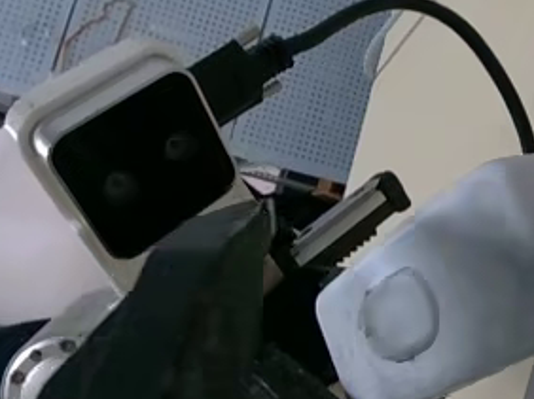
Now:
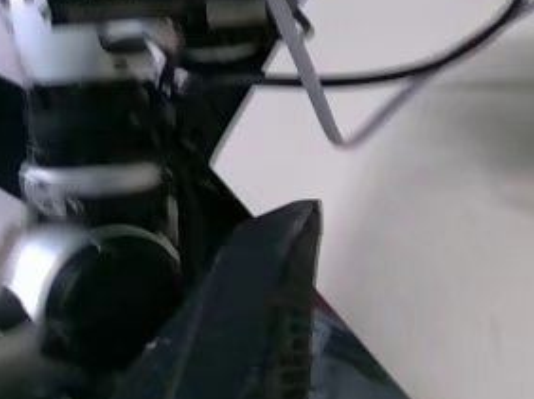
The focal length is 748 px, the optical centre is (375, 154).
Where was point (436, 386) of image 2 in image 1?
out of view
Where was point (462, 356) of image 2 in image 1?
out of view
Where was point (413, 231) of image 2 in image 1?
out of view
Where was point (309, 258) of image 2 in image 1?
on the gripper
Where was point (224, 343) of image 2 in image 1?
on the gripper
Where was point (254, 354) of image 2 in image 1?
on the gripper
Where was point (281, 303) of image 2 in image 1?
on the gripper
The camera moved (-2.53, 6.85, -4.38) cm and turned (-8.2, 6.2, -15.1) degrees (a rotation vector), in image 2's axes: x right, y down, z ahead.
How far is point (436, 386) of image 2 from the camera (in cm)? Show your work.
Match in image 1: out of view, so can't triangulate
Estimated depth: about 28.8 cm
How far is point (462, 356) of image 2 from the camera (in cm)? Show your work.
Match in image 1: out of view, so can't triangulate
Estimated depth: about 28.4 cm
